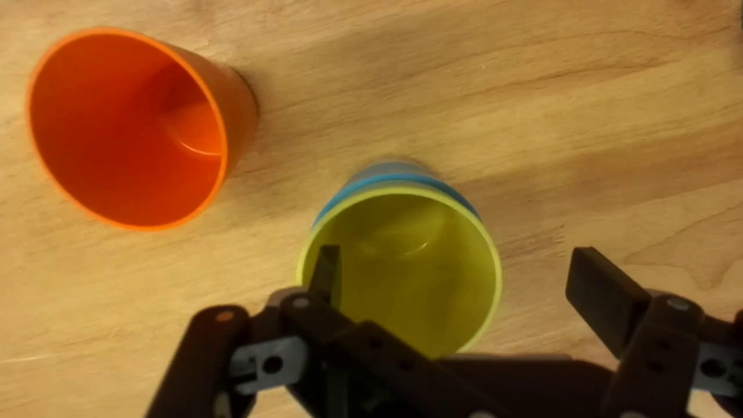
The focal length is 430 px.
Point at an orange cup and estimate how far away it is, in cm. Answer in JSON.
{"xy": [134, 128], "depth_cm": 22.5}
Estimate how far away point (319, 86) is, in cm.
24.0
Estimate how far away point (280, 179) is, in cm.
25.9
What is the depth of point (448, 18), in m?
0.23
